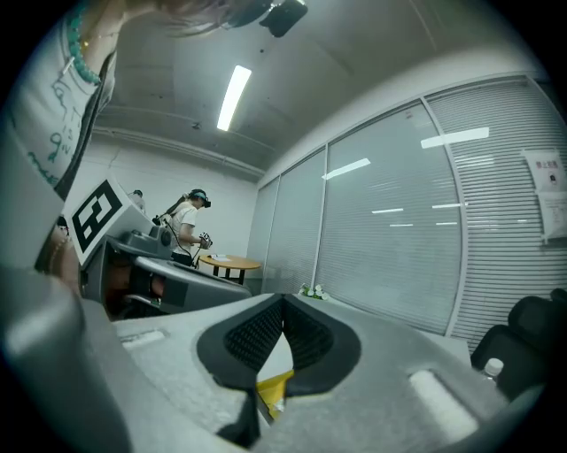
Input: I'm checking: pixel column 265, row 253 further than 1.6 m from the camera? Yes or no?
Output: Yes.
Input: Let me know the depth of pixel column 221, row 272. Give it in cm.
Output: About 296.7 cm.
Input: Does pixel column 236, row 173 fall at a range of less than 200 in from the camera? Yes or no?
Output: Yes.
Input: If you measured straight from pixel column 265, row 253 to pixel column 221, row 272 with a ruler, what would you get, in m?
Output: About 1.469 m.
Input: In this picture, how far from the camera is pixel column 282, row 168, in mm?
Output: About 2440 mm.
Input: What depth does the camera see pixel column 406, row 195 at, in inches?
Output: About 28.0 in.
